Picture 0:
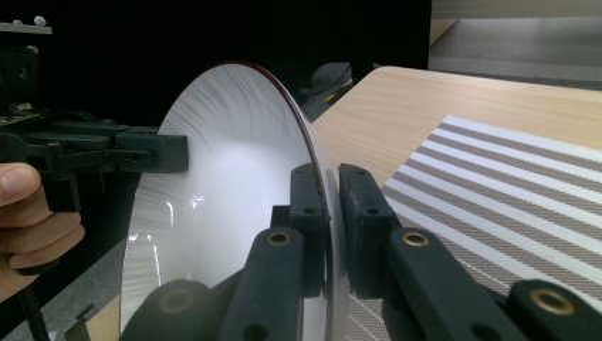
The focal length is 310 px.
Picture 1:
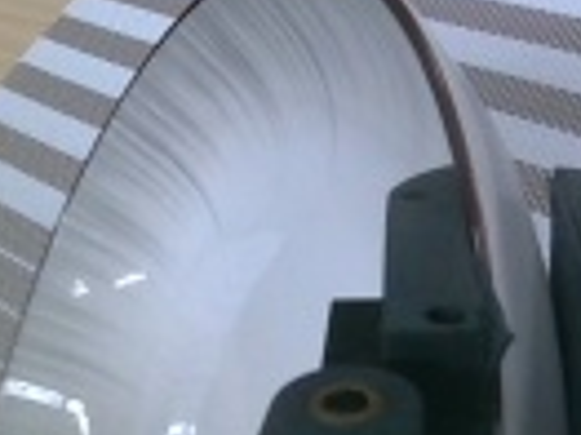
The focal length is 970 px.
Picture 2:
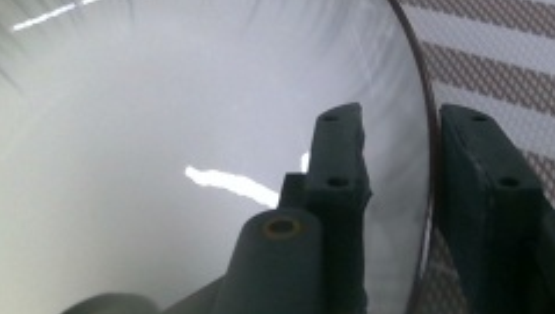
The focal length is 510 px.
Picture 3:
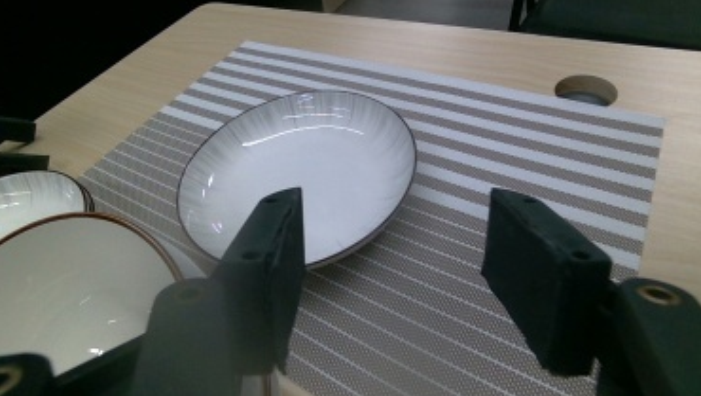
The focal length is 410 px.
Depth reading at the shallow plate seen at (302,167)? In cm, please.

I'd say 34 cm.

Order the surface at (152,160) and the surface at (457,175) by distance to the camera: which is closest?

I'd say the surface at (457,175).

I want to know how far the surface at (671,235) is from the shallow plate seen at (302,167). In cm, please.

Just about 26 cm.

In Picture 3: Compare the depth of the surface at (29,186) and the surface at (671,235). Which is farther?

It's the surface at (29,186).

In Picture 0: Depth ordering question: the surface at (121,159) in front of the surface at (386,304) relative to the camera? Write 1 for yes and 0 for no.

0

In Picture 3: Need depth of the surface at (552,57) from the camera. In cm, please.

About 39 cm.

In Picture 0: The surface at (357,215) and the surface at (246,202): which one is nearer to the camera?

It's the surface at (357,215).

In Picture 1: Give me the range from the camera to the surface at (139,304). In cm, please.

Estimated at 21 cm.

